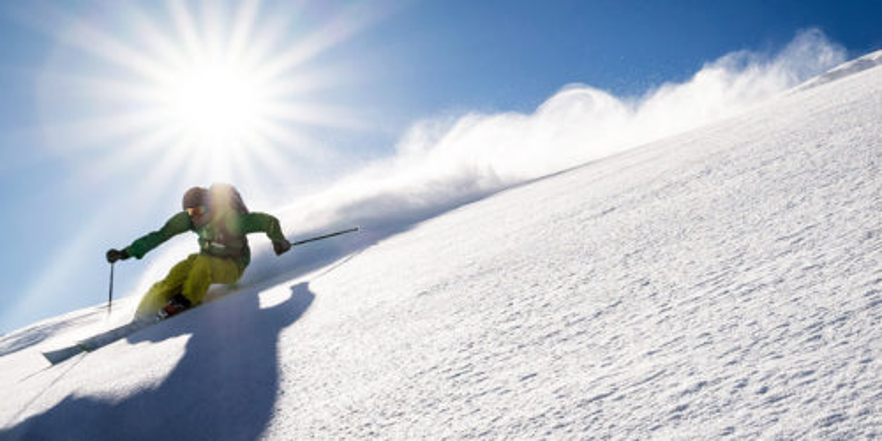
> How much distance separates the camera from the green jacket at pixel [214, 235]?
From where the picture was taken, the green jacket at pixel [214, 235] is about 4.43 metres away.
